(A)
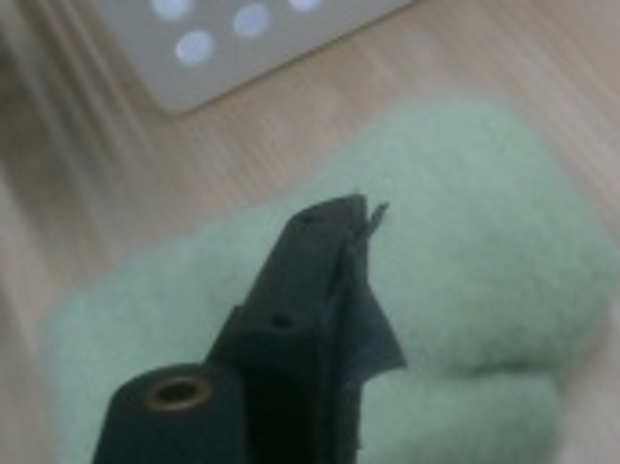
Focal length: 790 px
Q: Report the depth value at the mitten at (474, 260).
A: Looking through the camera, the mitten at (474, 260) is about 5.7in away.
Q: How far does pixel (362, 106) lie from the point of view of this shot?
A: As far as I can tell, pixel (362, 106) is 7.9in from the camera.
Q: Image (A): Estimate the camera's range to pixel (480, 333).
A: The distance from the camera to pixel (480, 333) is 5.5in.
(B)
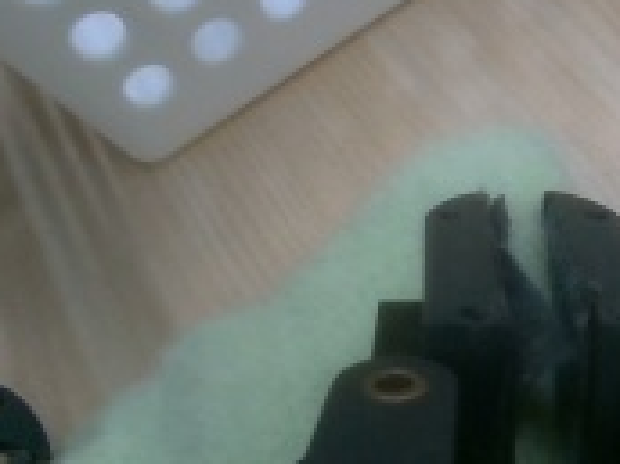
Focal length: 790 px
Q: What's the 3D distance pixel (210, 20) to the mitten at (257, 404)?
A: Pixel (210, 20) and the mitten at (257, 404) are 2.7in apart.
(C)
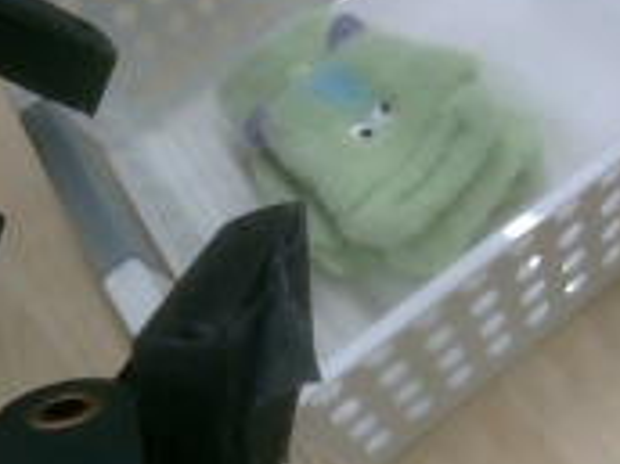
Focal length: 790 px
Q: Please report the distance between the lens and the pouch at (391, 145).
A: The picture puts the pouch at (391, 145) at a depth of 10.0in.
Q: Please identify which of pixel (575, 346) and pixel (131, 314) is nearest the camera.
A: Of pixel (131, 314) and pixel (575, 346), the one nearer the lens is pixel (131, 314).
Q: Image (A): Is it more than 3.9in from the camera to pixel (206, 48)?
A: yes
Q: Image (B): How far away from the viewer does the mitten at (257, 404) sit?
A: The mitten at (257, 404) appears at a camera distance of 5.6in.
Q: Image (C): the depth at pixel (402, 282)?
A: Pixel (402, 282) appears at a camera distance of 10.8in.
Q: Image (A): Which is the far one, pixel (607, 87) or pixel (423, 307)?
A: For pixel (607, 87) versus pixel (423, 307), the deeper object is pixel (607, 87).
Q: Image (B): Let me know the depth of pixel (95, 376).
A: The picture puts pixel (95, 376) at a depth of 6.2in.
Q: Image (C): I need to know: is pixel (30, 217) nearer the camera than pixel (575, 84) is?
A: no
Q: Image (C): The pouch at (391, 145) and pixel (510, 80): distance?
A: Going straight from the pouch at (391, 145) to pixel (510, 80) covers 3.2in.
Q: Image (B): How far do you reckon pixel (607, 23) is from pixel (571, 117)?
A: distance from pixel (607, 23) to pixel (571, 117) is roughly 0.9in
